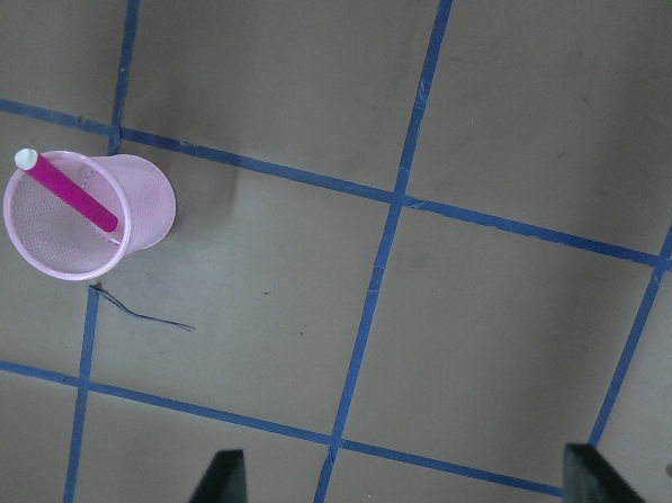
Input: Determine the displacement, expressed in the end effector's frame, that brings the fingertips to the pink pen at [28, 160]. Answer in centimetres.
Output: Shift 22.7 cm left, 10.8 cm up and 18.8 cm forward.
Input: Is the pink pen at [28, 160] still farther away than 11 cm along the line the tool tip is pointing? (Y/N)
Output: Y
